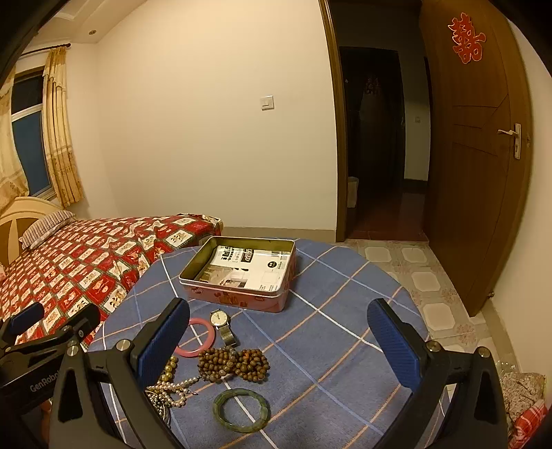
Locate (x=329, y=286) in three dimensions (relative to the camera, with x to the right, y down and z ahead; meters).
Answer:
(0.092, 0.087, 0.368)

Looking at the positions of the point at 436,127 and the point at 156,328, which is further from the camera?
the point at 436,127

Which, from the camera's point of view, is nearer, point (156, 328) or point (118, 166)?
point (156, 328)

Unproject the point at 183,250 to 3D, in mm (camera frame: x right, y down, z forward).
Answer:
(-253, 33, 526)

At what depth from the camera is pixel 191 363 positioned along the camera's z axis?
0.837ft

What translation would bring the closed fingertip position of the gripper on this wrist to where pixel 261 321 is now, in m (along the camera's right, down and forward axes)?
(-0.028, 0.097, 0.193)

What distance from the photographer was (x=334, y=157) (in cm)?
129.1

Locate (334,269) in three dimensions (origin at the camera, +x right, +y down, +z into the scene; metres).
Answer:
(0.109, 0.061, 0.400)

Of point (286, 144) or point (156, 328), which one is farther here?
point (286, 144)

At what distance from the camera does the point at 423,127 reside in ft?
7.126

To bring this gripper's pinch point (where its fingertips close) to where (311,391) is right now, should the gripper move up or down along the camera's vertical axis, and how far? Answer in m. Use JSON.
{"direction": "down", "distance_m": 0.151}

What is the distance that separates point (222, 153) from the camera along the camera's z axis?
1427 mm

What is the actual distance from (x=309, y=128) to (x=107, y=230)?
1304 millimetres

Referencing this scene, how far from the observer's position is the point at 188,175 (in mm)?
1563

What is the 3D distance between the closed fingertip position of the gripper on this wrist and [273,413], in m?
0.180

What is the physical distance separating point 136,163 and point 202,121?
0.836 meters

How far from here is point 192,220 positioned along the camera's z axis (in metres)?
0.743

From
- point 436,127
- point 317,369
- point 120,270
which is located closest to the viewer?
point 317,369

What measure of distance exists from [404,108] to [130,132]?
10.716 feet

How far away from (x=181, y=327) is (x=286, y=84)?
1449mm

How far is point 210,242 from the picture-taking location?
0.471m

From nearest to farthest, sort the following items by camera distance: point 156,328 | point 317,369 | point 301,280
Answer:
point 156,328 < point 317,369 < point 301,280

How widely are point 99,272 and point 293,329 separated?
572mm

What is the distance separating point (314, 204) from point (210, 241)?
1.131 m

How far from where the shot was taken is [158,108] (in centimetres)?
130.1

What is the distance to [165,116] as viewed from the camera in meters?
1.334

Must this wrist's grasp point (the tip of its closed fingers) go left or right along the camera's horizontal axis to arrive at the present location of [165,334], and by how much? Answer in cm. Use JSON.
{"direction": "left", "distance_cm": 5.1}
